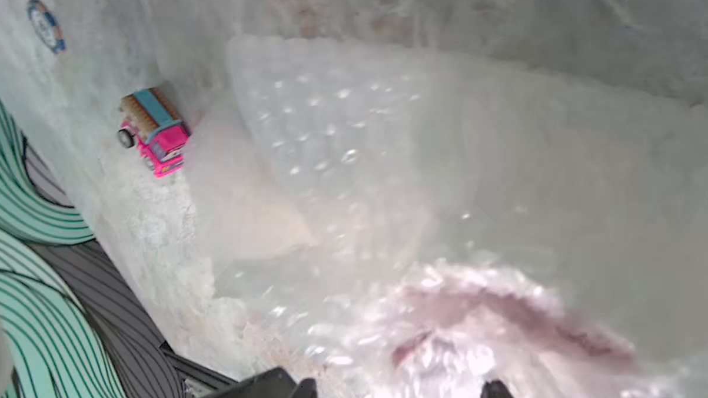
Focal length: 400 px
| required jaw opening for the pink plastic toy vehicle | 3.4 cm |
